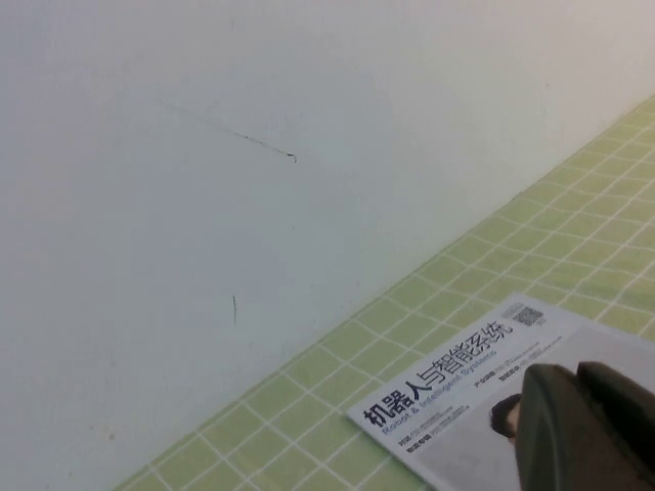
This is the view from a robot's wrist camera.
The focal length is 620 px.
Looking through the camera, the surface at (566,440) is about 8.3 centimeters away.
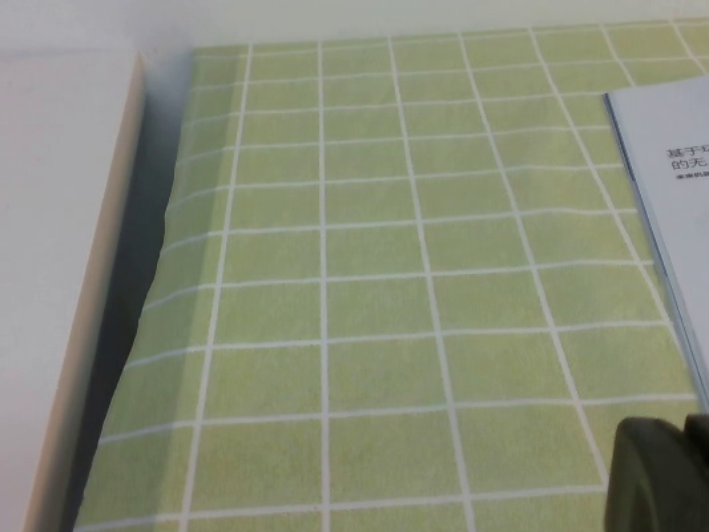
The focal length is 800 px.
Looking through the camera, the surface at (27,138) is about 46.9 centimeters away.
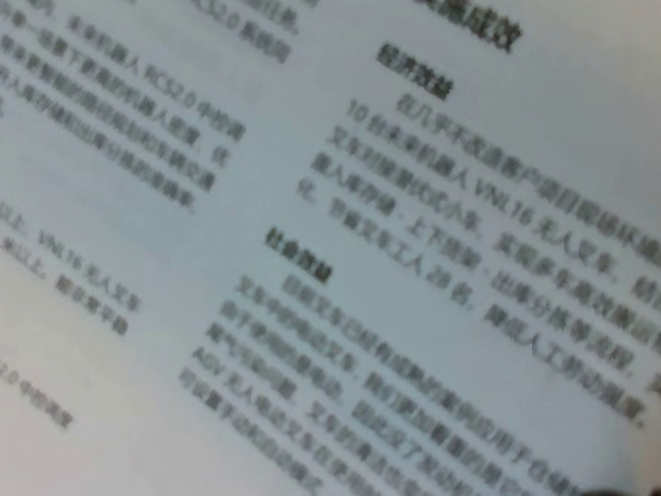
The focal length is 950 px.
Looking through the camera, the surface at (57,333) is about 15.0 centimeters away.
